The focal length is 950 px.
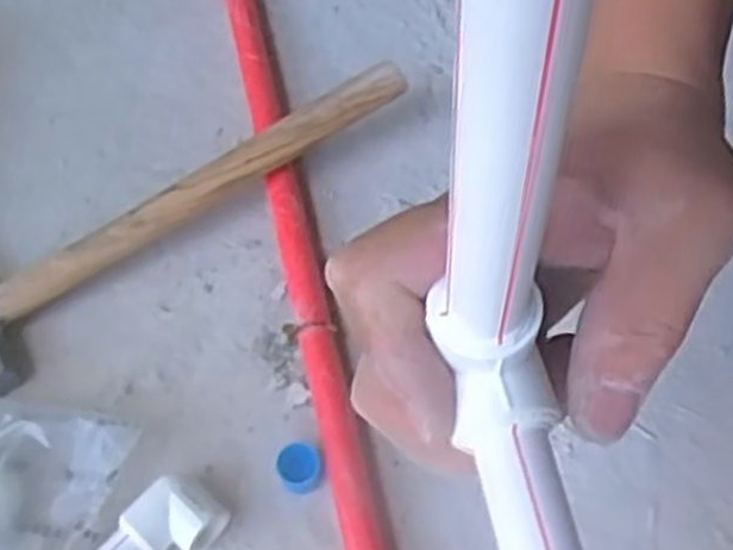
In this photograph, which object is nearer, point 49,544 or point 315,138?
point 49,544

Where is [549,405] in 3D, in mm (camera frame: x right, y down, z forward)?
(48, 34, 250)

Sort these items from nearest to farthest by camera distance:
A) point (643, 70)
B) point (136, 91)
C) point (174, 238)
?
point (643, 70) → point (174, 238) → point (136, 91)

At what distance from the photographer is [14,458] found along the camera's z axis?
0.500 m

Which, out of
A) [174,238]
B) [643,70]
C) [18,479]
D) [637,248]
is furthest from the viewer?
[174,238]

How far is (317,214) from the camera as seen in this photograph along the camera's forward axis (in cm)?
60.1

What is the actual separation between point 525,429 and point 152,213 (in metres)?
0.372

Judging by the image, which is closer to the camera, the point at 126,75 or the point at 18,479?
the point at 18,479

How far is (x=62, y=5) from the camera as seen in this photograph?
70.2 centimetres

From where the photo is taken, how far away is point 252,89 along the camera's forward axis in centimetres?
62.6

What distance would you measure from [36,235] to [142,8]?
0.207 metres

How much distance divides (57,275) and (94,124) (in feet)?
0.439

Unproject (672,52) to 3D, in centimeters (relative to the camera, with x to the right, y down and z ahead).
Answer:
(9.6, -6.9, 29.9)

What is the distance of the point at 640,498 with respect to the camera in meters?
0.505

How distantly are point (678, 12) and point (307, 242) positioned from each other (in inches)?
12.13

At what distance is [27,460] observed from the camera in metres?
0.503

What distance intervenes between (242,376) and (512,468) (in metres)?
0.316

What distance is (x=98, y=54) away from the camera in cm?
67.0

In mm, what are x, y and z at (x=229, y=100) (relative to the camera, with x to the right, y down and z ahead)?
(-93, -119, 644)

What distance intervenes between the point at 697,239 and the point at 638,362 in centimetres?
3.6

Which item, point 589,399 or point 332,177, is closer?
point 589,399

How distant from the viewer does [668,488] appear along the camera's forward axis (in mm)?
507

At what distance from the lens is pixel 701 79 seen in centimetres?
29.6
